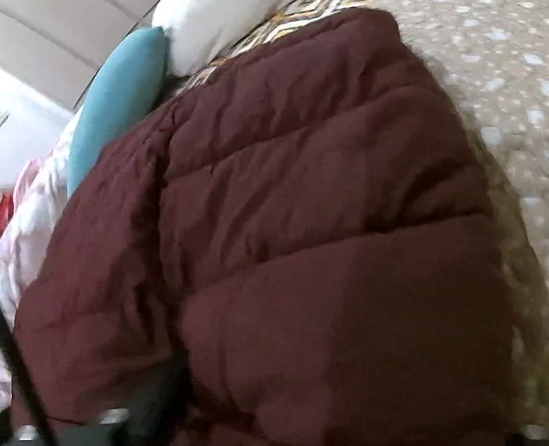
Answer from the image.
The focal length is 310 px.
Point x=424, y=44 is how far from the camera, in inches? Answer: 7
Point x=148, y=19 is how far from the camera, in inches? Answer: 56
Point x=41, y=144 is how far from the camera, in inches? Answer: 61
